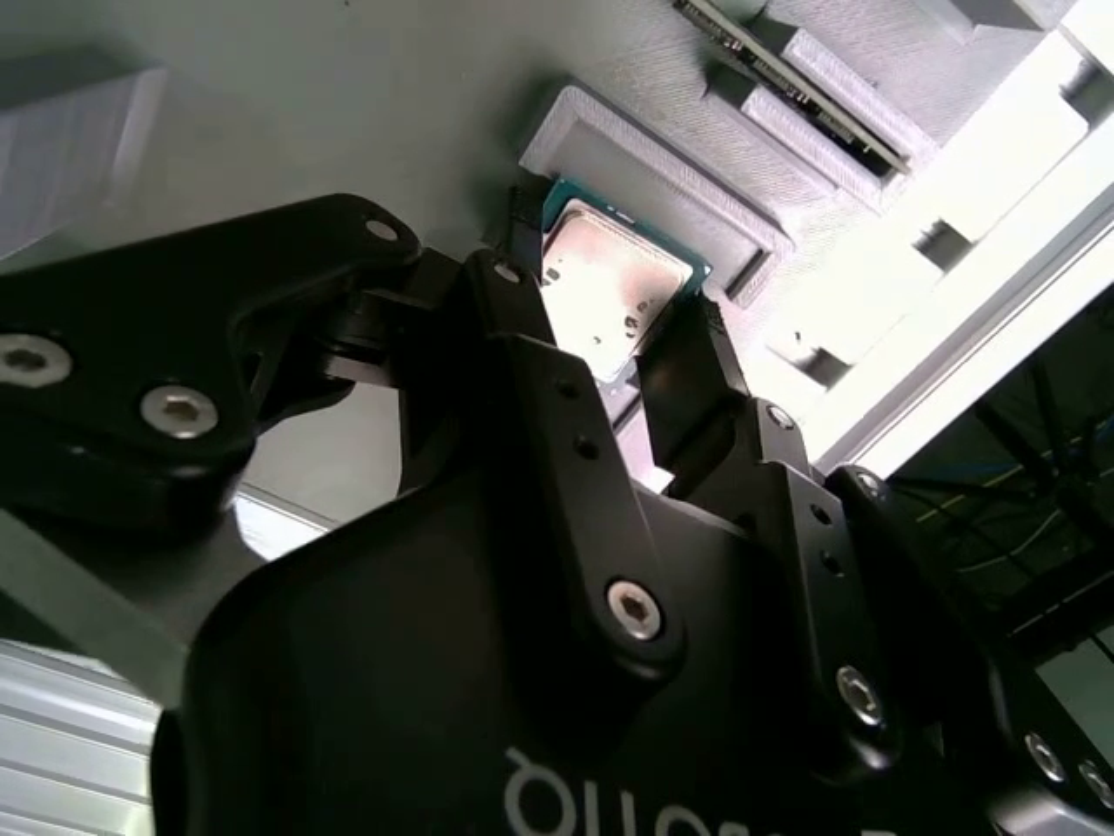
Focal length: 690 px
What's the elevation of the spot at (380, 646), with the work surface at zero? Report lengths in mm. 111 mm
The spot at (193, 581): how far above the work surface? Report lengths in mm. 105 mm
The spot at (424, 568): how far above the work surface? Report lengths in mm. 102 mm
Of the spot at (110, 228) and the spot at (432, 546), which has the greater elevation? The spot at (432, 546)
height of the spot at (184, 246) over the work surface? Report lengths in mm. 67 mm
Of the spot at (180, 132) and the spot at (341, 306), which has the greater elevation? The spot at (341, 306)
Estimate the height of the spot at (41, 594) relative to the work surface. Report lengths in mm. 106 mm
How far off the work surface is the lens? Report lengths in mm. 151 mm
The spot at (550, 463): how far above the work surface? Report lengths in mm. 90 mm
